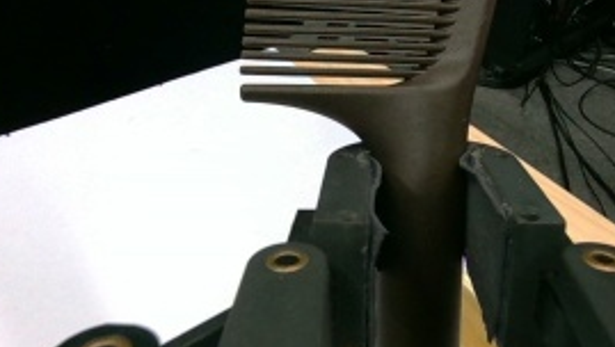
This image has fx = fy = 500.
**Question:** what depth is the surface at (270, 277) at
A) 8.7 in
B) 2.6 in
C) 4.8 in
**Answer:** B)

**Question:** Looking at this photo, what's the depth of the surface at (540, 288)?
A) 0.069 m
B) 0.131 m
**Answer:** A)

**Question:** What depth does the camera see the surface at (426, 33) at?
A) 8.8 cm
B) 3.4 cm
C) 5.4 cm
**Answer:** A)

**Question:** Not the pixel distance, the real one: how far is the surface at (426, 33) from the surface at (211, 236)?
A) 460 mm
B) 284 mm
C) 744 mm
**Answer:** B)

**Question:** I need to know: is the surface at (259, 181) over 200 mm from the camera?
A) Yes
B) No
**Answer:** A)

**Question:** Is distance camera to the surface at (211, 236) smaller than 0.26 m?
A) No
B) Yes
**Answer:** A)

